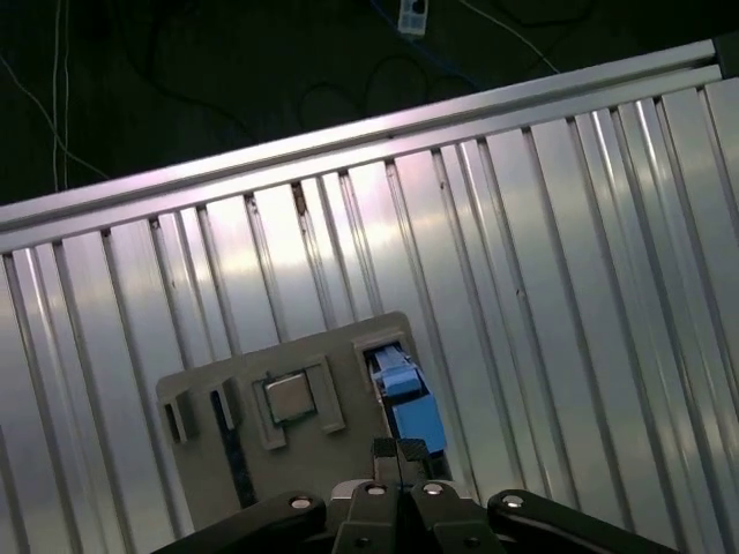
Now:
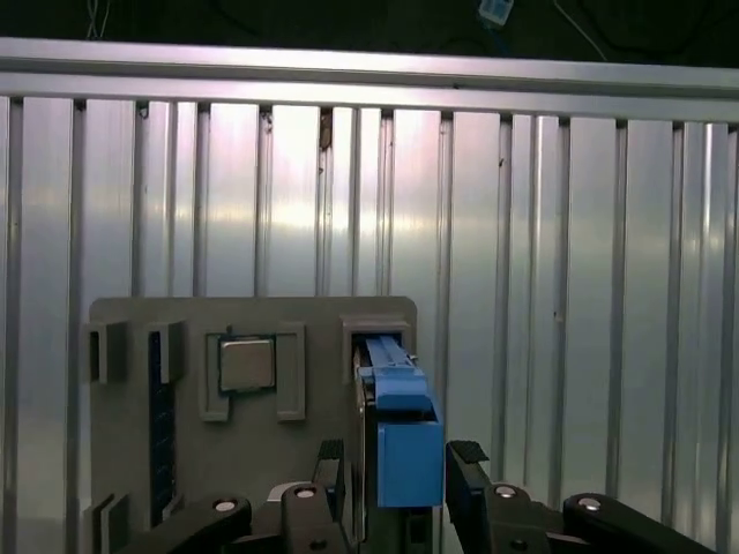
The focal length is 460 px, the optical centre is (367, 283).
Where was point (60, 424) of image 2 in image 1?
[156, 484]
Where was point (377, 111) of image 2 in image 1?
[334, 174]
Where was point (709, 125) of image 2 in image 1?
[594, 112]
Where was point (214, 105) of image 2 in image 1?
[208, 205]
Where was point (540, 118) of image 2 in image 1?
[462, 144]
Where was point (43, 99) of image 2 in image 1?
[77, 237]
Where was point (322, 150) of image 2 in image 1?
[301, 215]
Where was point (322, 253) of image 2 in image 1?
[322, 294]
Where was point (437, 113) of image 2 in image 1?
[381, 162]
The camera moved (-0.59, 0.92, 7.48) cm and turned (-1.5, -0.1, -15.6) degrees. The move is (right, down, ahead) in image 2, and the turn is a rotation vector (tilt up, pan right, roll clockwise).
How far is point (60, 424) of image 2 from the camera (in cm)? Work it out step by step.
In image 1: (156, 484)
Lens distortion: small
With the camera's turn undone = (156, 484) rotated by (1.5, 0.1, 15.6) degrees = (115, 407)
Shift in x = 115 - 60 = 55 px
Pixels from centre = 115 - 367 = -252 px
Depth = (focal length * move right - pixels from centre * move ahead) / shift = (460 * (-0.59) - (-252) * 7.48) / 55 = (-271.4 - (-1884.96)) / 55 = 1613.56 / 55 = 29.3 cm
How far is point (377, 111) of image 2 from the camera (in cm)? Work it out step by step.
In image 1: (334, 174)
Lens distortion: small
With the camera's turn undone = (334, 174) rotated by (1.5, 0.1, 15.6) degrees = (367, 157)
Shift in y = 157 - 111 = 46 px
Pixels from centre = 157 - 283 = -126 px
Depth = (focal length * move down - pixels from centre * move ahead) / shift = (460 * 0.92 - (-126) * 7.48) / 46 = (423.2 - (-942.48)) / 46 = 1365.68 / 46 = 29.7 cm
